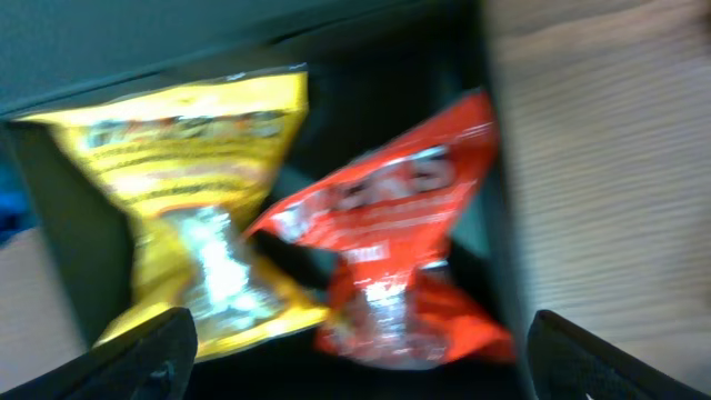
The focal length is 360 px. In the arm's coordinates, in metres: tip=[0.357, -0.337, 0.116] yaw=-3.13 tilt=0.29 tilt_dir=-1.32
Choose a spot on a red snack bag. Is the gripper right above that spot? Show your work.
Red snack bag: pixel (376, 212)
Where the gripper would land: (365, 258)
Offset right in the image ≈ 0.004 m
Offset up in the image ≈ 0.020 m
Image right, in the arm's axes = (cos(yaw), sin(yaw)) = (cos(-3.13), sin(-3.13)) = (-1.000, -0.012)
Image up, in the arm's axes = (-sin(yaw), cos(yaw)) = (0.012, -1.000)
Move = offset right × image right + offset up × image up = 0.004 × (-1.000, -0.012) + 0.020 × (0.012, -1.000) = (-0.004, -0.020) m
Target = tip + move = (0.357, -0.337) + (-0.004, -0.020) = (0.353, -0.357) m
Length of the move = √((-0.004)² + (-0.020)²) = 0.02040 m
Lined up (within 0.02 m)? 0.02040 ≥ 0.02, so no
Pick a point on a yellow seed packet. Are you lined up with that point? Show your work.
Yellow seed packet: pixel (179, 148)
Where the gripper would land: (365, 258)
Offset right in the image ≈ -0.085 m
Offset up in the image ≈ 0.044 m
Image right, in the arm's axes = (cos(yaw), sin(yaw)) = (cos(-3.13), sin(-3.13)) = (-1.000, -0.012)
Image up, in the arm's axes = (-sin(yaw), cos(yaw)) = (0.012, -1.000)
Move = offset right × image right + offset up × image up = -0.085 × (-1.000, -0.012) + 0.044 × (0.012, -1.000) = (0.086, -0.043) m
Target = tip + move = (0.357, -0.337) + (0.086, -0.043) = (0.443, -0.380) m
Length of the move = √(0.086² + (-0.043)²) = 0.096 m
Lined up (within 0.02 m)? 0.096 ≥ 0.02, so no
